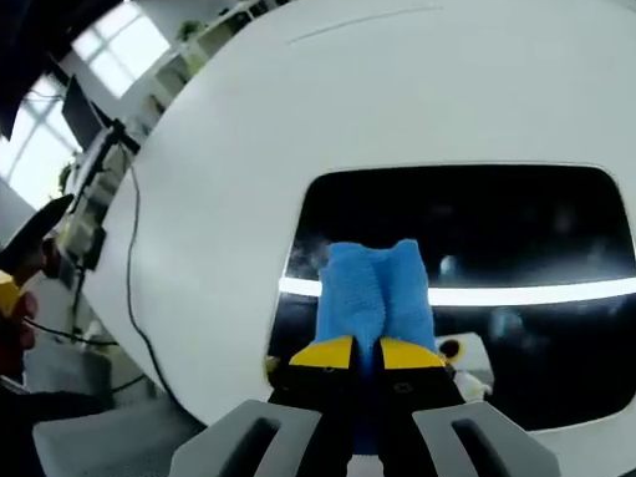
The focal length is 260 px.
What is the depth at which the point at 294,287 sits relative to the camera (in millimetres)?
168

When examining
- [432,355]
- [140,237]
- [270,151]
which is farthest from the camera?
[140,237]

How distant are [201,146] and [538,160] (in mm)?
403

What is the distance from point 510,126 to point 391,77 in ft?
0.447

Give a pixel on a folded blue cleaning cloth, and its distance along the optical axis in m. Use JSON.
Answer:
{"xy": [374, 289], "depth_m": 0.116}

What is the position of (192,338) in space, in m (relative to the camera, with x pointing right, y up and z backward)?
(-0.109, -0.085, -0.194)

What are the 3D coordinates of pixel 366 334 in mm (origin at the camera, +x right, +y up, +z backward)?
(20, -41, -106)

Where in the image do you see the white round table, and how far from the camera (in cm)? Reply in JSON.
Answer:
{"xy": [439, 80], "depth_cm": 19.5}

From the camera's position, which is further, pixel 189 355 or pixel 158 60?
pixel 158 60

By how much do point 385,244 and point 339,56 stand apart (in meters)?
0.292

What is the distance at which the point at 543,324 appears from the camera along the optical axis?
90 millimetres

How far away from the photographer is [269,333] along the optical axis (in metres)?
0.162

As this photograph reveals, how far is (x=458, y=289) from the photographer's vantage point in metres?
0.120

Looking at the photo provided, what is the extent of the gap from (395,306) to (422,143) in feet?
0.411

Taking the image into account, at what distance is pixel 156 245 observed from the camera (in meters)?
0.286

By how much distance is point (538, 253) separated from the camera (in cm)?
10.4

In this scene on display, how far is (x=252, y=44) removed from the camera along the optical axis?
573 mm

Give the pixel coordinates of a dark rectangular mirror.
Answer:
(538, 242)

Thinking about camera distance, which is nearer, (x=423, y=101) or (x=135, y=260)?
(x=423, y=101)

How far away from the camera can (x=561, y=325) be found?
0.273ft
